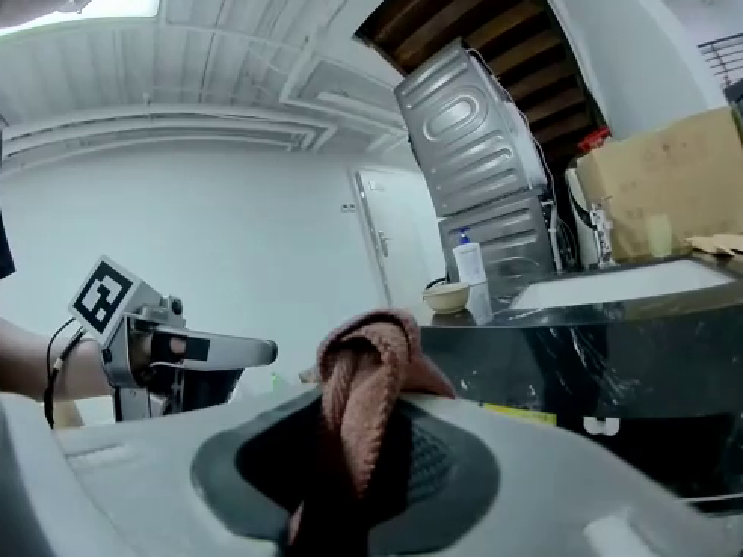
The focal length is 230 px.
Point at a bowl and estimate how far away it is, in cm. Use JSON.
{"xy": [447, 296], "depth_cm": 45.4}
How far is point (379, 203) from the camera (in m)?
2.980
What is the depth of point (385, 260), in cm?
289.0
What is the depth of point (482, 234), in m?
0.965
